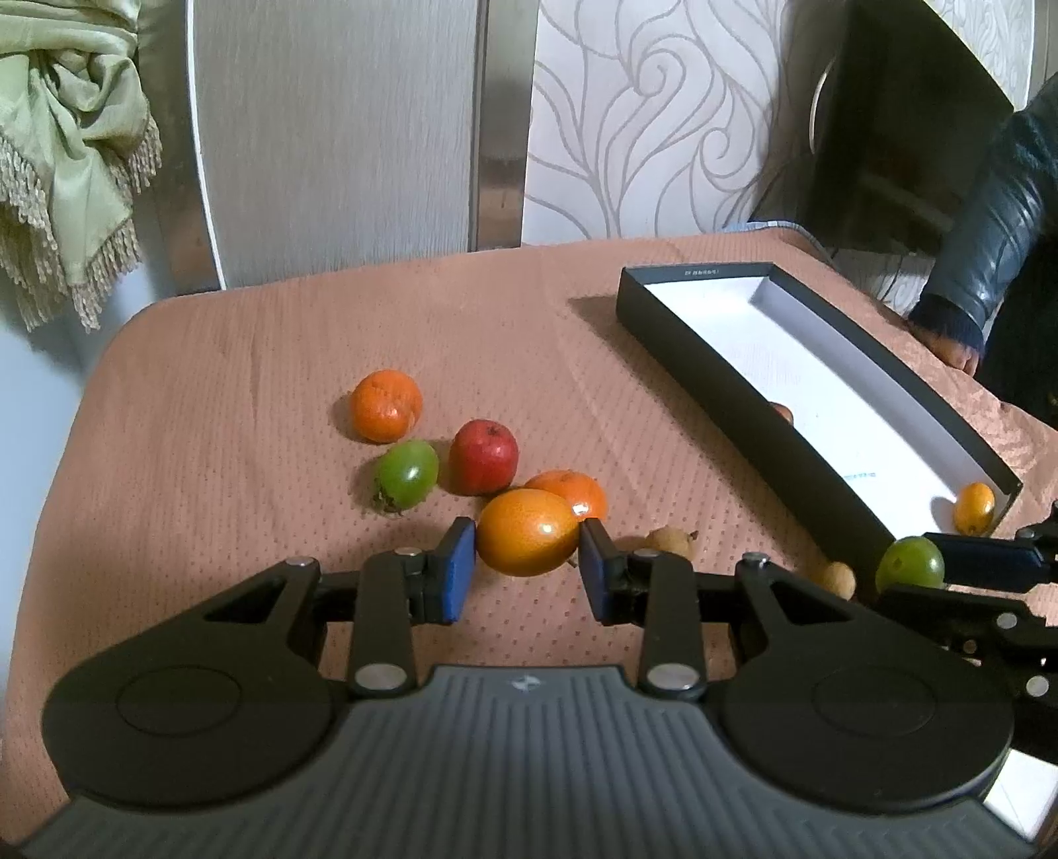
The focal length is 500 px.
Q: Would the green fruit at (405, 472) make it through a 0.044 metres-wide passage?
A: yes
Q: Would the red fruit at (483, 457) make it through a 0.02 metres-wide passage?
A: no
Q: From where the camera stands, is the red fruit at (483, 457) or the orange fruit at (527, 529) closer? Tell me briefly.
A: The orange fruit, it seems.
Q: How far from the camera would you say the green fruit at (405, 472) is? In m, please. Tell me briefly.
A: 0.215 metres.
